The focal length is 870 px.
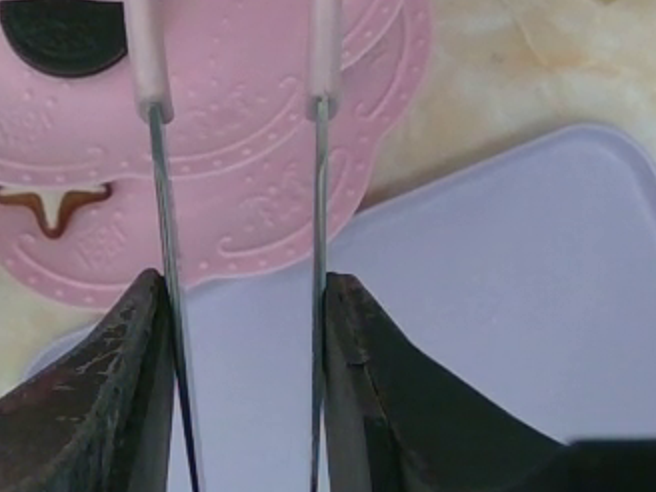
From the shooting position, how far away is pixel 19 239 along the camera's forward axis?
0.363m

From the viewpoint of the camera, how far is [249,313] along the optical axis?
0.385 metres

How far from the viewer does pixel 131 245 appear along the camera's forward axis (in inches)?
14.68

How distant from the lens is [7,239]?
36.1 cm

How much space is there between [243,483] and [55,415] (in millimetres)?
308

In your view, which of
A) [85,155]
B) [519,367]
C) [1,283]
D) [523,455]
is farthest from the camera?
[519,367]

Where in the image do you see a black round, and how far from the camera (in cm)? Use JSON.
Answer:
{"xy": [63, 39], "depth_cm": 26.6}

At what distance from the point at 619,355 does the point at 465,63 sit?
15.2 centimetres

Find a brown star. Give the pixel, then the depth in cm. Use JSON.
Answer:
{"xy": [49, 209], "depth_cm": 36.2}

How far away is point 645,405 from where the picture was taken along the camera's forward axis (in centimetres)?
40.9

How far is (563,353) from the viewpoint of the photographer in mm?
405

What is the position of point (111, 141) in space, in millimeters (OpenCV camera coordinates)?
(-69, -33, 269)

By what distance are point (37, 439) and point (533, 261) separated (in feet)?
1.142

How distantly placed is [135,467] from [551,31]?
0.371m

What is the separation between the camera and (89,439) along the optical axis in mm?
80

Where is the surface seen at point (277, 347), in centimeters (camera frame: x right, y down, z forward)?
(-2.3, 4.4, 38.6)

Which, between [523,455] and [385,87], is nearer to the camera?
[523,455]

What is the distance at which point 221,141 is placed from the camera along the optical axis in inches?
10.62

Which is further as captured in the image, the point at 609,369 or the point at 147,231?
the point at 609,369
